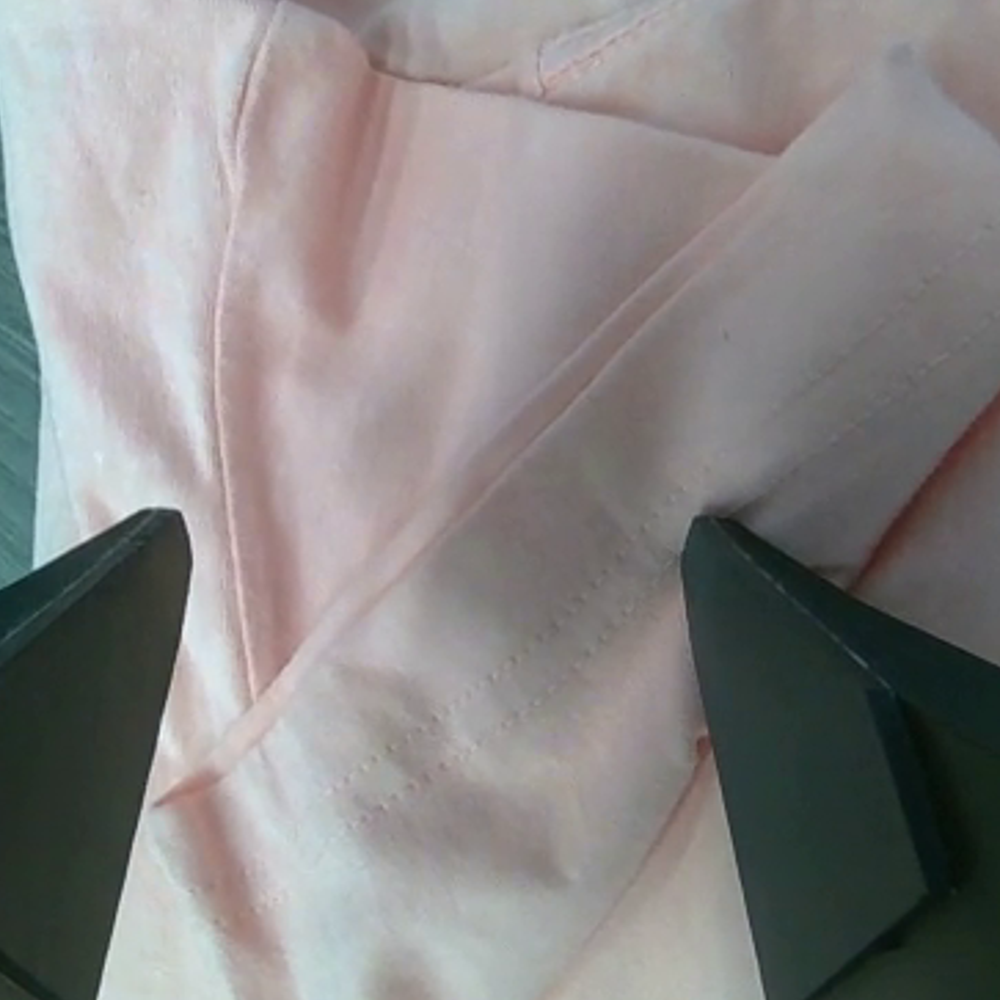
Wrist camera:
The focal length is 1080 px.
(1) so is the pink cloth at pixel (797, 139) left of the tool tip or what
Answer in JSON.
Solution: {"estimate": false}
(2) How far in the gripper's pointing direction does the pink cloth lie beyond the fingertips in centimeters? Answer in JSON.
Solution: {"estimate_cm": 3.2}
